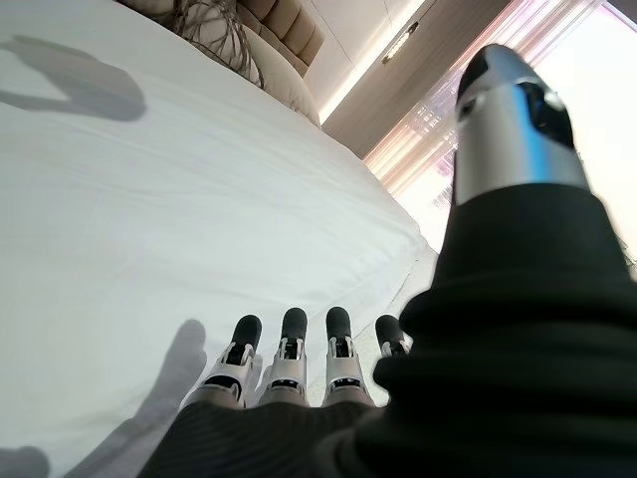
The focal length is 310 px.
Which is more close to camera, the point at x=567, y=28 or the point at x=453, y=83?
The point at x=567, y=28

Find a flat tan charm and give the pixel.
I can't spot any flat tan charm.

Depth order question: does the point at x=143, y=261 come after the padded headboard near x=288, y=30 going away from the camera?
No

